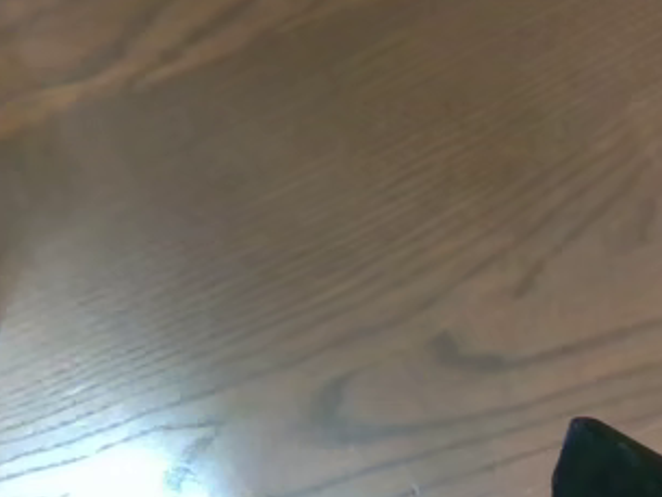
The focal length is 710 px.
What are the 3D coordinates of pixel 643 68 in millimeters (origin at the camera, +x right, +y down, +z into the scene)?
(164, -97, 404)

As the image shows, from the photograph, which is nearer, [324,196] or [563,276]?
[324,196]

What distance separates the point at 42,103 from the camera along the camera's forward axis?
0.329 m

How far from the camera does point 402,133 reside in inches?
14.76

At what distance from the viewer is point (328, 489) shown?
385 mm

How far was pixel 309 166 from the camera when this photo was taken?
365 millimetres

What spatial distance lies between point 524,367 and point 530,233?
0.073m

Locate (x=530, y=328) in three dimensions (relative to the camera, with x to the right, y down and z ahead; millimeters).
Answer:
(104, 42, 403)

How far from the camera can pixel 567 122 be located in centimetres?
39.6

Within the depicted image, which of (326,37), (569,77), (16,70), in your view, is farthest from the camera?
(569,77)

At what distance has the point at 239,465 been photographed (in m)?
0.372

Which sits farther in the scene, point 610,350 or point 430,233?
point 610,350

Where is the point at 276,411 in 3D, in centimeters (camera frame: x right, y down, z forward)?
(-3.0, 8.5, 37.4)

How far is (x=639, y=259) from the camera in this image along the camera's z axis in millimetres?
414

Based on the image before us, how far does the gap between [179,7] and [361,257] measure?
6.23 inches

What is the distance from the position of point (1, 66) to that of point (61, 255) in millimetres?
99

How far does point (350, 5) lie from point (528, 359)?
8.29 inches

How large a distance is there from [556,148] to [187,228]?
0.657 feet

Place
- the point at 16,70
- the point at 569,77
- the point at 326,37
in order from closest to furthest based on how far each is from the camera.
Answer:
the point at 16,70
the point at 326,37
the point at 569,77

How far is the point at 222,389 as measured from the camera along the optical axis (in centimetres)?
36.6

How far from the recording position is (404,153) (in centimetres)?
37.6

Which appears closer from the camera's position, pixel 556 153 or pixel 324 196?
pixel 324 196

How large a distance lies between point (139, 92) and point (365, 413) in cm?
20.5
